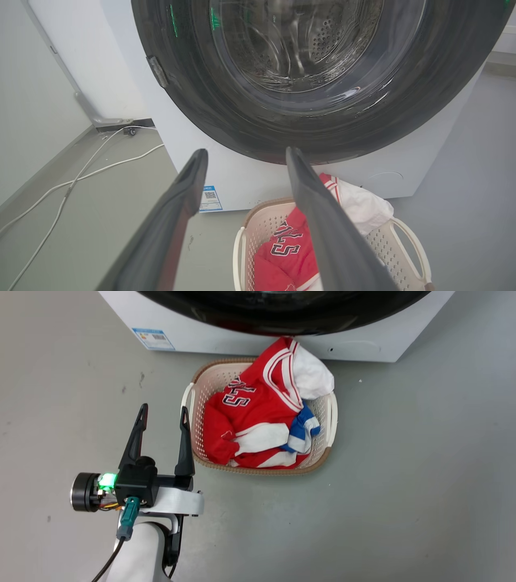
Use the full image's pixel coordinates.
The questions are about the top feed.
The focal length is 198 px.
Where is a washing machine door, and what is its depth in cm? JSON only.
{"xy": [322, 121], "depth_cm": 35.3}
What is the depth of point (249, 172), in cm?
46.8
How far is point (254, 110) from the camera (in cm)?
35.6
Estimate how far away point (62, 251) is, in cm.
56.5
